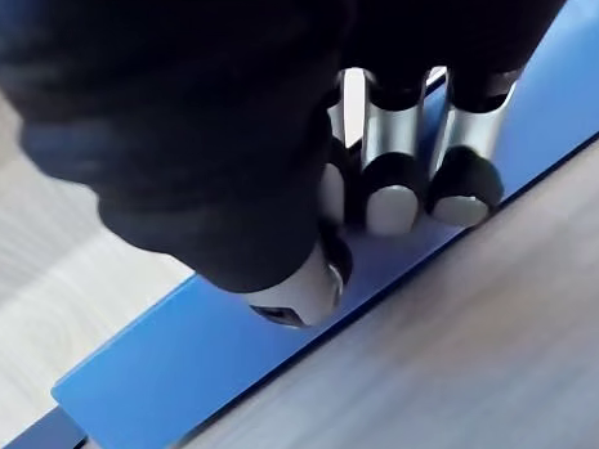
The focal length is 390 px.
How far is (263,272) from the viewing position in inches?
3.24

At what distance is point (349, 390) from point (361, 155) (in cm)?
7.7

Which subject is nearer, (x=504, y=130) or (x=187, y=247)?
(x=187, y=247)

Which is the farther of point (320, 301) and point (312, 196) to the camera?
point (320, 301)

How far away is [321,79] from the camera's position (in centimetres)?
6.2

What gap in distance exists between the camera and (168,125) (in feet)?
0.17

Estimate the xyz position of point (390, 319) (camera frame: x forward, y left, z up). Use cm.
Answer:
(12.2, -3.0, -3.1)

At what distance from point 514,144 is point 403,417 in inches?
4.33

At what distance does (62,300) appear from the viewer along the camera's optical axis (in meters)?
0.36

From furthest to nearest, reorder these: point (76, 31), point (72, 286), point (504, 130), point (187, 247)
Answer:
point (72, 286)
point (504, 130)
point (187, 247)
point (76, 31)

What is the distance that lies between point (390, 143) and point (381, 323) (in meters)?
0.06

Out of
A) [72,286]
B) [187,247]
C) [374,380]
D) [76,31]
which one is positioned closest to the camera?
[76,31]

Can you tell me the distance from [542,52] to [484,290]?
90 millimetres

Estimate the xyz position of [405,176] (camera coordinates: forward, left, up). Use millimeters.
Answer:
(120, -33, 15)

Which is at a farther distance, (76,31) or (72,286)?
(72,286)

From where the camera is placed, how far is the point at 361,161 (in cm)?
13.3

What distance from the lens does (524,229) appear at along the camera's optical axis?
0.12m

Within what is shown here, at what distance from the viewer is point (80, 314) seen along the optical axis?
35.8 centimetres

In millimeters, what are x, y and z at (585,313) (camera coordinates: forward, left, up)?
(71, -57, -17)

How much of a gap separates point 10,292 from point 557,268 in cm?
41.1

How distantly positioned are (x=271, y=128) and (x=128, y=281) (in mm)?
346

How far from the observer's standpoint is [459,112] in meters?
0.12

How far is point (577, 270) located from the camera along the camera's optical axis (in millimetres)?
82
